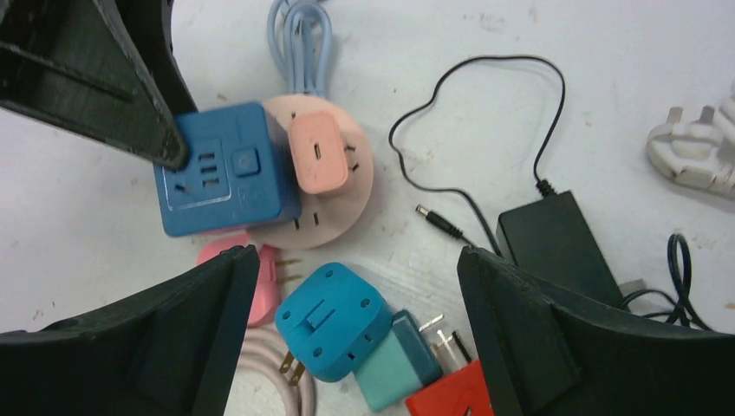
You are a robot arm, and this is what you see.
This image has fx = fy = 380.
the blue plug near (333, 316) fingertip range (inches): 3.3
